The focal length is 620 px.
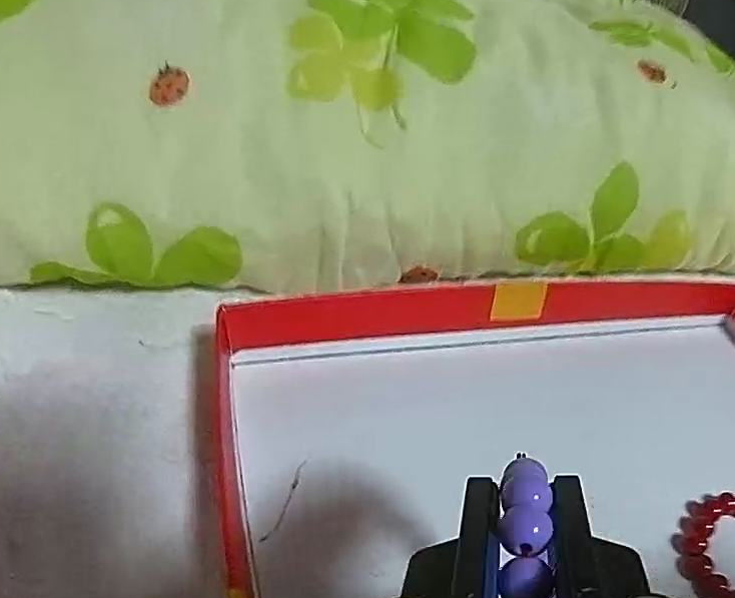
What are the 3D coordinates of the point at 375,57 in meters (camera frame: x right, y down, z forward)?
(-0.001, -0.114, 0.278)

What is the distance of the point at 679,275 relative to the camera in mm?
339

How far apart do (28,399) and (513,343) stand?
20.9 cm

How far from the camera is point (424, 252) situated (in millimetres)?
281

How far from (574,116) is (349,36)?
119 mm

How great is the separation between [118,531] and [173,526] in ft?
0.07

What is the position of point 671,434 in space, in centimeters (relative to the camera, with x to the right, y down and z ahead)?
(12.6, 5.7, 23.0)

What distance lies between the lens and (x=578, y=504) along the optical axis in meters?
0.11

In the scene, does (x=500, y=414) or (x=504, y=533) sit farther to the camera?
(x=500, y=414)

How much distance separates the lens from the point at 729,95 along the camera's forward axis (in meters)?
0.33

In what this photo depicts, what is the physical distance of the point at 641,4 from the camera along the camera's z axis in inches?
20.64

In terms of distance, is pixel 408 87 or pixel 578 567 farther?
pixel 408 87

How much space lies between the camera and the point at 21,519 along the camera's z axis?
0.18m

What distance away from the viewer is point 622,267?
31.5 centimetres

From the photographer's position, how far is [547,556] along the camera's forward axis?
105mm

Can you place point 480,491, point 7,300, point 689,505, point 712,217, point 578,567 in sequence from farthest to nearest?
point 712,217, point 7,300, point 689,505, point 480,491, point 578,567

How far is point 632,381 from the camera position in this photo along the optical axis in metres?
0.25

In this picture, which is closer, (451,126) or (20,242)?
(20,242)

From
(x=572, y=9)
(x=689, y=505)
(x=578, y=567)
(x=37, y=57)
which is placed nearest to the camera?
(x=578, y=567)

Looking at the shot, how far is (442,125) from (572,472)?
165 mm

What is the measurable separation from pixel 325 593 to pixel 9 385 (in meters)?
0.16

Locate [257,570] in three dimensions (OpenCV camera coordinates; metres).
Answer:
(-0.037, 0.082, 0.176)

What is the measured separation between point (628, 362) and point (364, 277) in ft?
0.42
